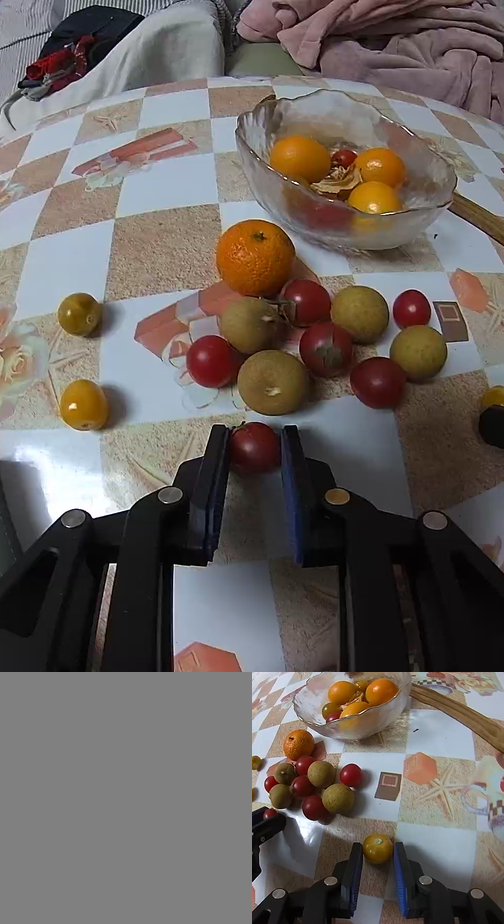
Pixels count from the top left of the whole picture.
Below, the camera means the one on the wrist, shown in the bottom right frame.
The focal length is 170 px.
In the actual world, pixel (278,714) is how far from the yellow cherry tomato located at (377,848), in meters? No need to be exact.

0.28

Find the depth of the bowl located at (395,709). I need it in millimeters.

134

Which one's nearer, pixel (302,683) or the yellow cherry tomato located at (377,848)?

yellow cherry tomato located at (377,848)

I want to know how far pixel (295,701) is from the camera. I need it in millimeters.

151

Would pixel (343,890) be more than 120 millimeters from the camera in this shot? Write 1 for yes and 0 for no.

0

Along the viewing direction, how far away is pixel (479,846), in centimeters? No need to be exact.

12

